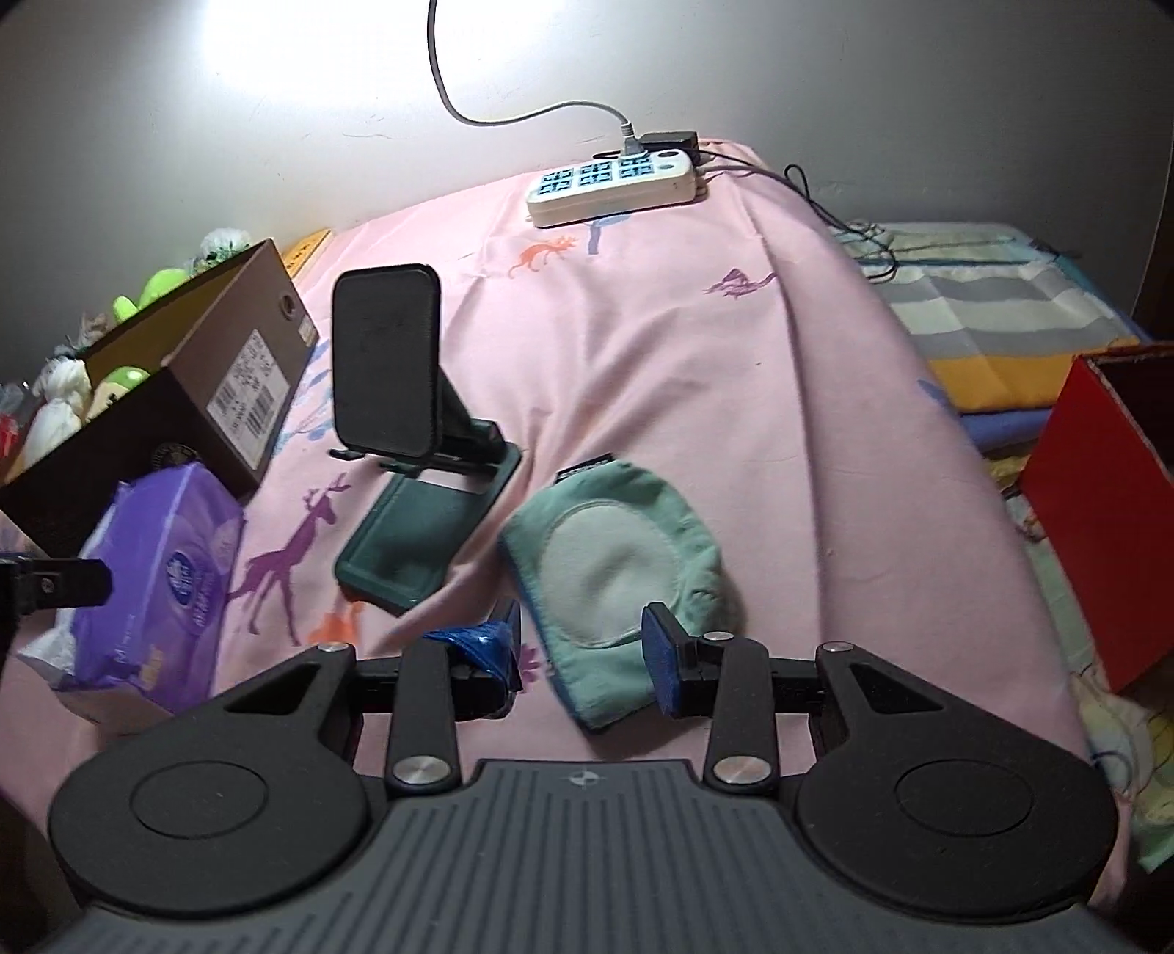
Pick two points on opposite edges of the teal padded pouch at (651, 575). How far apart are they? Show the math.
Actual size ~ 8.0 cm
Endpoints: (533, 619), (719, 550)
Size in pixels = sqrt((719 - 533)**2 + (619 - 550)**2) = 198 px
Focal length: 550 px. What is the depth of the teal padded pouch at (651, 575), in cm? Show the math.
Depth = focal length * actual size / size in pixels = 550 * 8.0 / 198 = 22.2 cm
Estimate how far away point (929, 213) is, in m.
0.65
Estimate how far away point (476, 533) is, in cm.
25.7
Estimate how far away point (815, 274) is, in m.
0.35
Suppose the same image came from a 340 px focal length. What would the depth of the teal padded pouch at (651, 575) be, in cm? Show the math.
Depth = focal length * actual size / size in pixels = 340 * 8.0 / 198 = 13.7 cm
